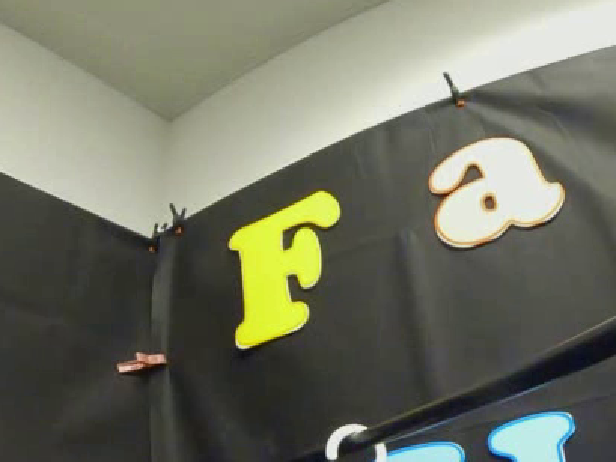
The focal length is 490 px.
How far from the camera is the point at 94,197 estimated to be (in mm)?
1257

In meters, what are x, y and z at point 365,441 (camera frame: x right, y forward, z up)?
(0.044, 0.353, -0.193)

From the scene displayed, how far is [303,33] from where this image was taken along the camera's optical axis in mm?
1477

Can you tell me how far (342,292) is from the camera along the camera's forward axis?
0.810 meters

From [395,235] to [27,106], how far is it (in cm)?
115.2

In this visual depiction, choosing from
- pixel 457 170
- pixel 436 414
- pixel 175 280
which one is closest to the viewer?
pixel 436 414

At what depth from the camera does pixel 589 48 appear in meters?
0.804

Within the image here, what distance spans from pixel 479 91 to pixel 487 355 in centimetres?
56.9

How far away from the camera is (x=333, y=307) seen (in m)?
0.807

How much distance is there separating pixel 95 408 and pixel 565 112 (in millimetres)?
1086

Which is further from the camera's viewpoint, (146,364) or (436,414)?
(146,364)

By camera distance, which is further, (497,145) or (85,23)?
(85,23)

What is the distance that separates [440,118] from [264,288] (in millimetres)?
499

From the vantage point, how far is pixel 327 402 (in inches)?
28.62

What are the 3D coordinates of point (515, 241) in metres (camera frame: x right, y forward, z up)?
(0.307, 0.671, -0.010)

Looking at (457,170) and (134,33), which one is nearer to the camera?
(457,170)

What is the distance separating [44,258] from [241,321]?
0.486 meters

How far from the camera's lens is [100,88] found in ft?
4.937

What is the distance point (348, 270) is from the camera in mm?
824

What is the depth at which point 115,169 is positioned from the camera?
1.384 m

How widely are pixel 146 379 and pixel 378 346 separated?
1.868 feet

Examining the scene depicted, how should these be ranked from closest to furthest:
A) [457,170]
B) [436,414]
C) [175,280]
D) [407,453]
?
[436,414] < [407,453] < [457,170] < [175,280]

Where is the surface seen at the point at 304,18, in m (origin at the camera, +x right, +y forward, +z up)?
(-0.033, 1.423, 0.781)
